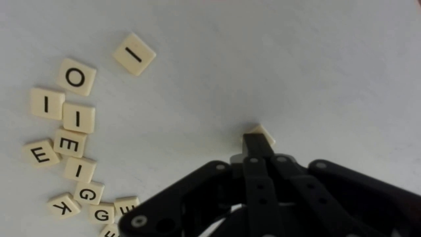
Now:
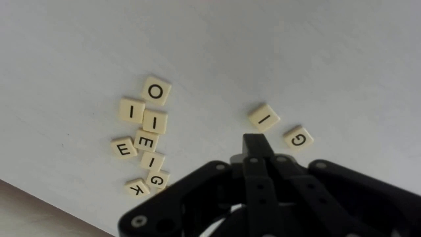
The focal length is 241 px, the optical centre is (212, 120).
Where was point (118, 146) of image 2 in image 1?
[33, 150]
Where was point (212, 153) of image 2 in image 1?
[155, 157]
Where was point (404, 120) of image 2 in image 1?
[367, 114]
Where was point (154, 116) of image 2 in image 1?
[77, 110]
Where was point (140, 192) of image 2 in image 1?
[67, 211]
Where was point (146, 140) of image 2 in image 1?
[69, 142]
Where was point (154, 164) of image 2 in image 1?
[82, 174]
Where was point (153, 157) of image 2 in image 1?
[80, 164]
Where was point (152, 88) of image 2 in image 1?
[71, 73]
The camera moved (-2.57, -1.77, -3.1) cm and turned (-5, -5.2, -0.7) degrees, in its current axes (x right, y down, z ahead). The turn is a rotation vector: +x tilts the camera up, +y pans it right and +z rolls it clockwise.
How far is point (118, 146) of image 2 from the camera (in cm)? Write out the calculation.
In image 1: (33, 150)
Lens distortion: small
Corrected for the turn = (33, 150) rotated by (5, 5.2, 0.7) degrees = (66, 126)
Disparity in x = 66 - 118 = -52 px
Pixels from centre = 66 - 212 = -146 px
Depth = (focal length × move right - pixels from centre × move ahead) / disparity = (241 × (-2.57) - (-146) × (-3.1)) / (-52) = (-619.37 - 452.6) / (-52) = -1071.97 / (-52) = 20.6 cm
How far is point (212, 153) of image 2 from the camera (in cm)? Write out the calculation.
In image 1: (155, 157)
Lens distortion: small
Corrected for the turn = (155, 157) rotated by (5, 5.2, 0.7) degrees = (178, 135)
Disparity in x = 178 - 212 = -34 px
Pixels from centre = 178 - 212 = -34 px
Depth = (focal length × move right - pixels from centre × move ahead) / disparity = (241 × (-2.57) - (-34) × (-3.1)) / (-34) = (-619.37 - 105.4) / (-34) = -724.77 / (-34) = 21.3 cm
